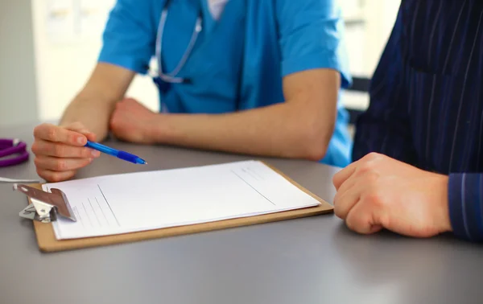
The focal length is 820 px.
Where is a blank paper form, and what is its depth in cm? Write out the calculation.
Position in the image: (175, 197)
Edges: (52, 223), (315, 199)
Apparent size = sqrt((315 - 52)^2 + (223 - 199)^2) = 264 px
True size ≈ 28.7 cm
Distance from the camera = focal length * true size / apparent size = 820 * 28.7 / 264 = 89.1 cm
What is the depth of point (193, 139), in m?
1.148
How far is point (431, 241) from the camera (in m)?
0.789
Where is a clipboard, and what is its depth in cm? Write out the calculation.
Position in the image: (167, 232)
Edges: (39, 242), (331, 206)
Apparent size = sqrt((331 - 39)^2 + (242 - 206)^2) = 294 px
True size ≈ 28.6 cm
Distance from the camera = focal length * true size / apparent size = 820 * 28.6 / 294 = 79.8 cm
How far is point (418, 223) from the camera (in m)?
0.785
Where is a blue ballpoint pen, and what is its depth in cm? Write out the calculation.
Position in the image: (115, 153)
Edges: (86, 143), (146, 162)
Apparent size = sqrt((146 - 86)^2 + (162 - 143)^2) = 63 px
True size ≈ 7.3 cm
Distance from the camera = focal length * true size / apparent size = 820 * 7.3 / 63 = 95.0 cm
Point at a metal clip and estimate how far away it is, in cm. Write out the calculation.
Position in the image: (45, 204)
Edges: (14, 190), (73, 214)
Apparent size = sqrt((73 - 14)^2 + (214 - 190)^2) = 64 px
True size ≈ 6.5 cm
Distance from the camera = focal length * true size / apparent size = 820 * 6.5 / 64 = 83.3 cm
